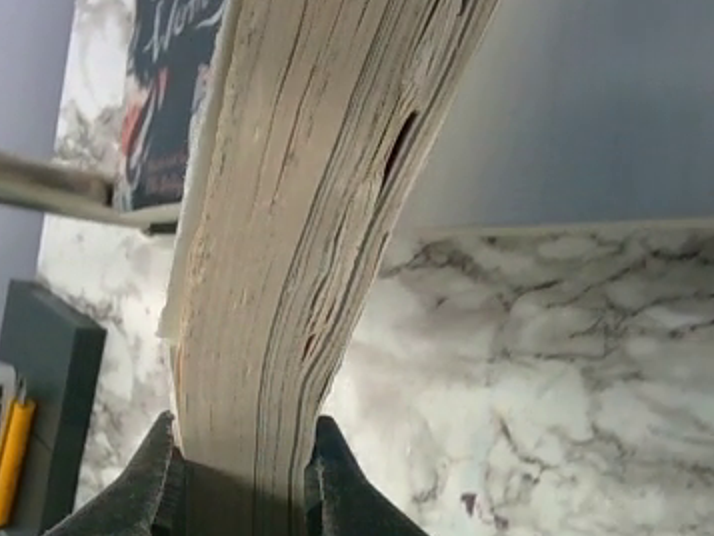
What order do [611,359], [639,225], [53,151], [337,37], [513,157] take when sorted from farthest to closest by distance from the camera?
[53,151]
[611,359]
[513,157]
[639,225]
[337,37]

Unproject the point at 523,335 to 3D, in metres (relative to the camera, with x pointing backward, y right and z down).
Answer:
(-0.314, 0.065, 0.027)

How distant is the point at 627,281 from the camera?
0.939 ft

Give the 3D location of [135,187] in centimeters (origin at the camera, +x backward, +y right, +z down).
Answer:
(-35.6, -10.2, -3.7)

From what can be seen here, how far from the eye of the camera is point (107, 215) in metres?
0.386

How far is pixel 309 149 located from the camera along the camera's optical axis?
103 mm

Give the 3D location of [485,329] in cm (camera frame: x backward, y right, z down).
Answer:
(-32.8, 5.2, 2.6)

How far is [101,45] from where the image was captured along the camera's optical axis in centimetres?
64.7

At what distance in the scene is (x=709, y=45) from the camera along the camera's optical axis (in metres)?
0.209

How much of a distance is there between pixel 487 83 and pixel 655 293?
9.3cm

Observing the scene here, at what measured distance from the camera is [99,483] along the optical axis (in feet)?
1.842

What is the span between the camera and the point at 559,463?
0.966 feet

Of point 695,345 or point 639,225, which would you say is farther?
point 695,345

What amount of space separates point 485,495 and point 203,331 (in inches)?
9.27

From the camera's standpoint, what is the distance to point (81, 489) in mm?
582

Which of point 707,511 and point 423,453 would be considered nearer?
point 707,511

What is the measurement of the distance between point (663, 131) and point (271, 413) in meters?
0.149

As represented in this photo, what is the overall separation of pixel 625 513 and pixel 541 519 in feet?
0.113

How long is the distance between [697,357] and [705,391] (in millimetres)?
11

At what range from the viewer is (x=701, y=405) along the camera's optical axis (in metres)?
0.261

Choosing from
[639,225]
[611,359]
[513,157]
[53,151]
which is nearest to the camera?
[639,225]

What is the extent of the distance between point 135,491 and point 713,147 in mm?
169

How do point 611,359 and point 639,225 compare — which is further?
point 611,359
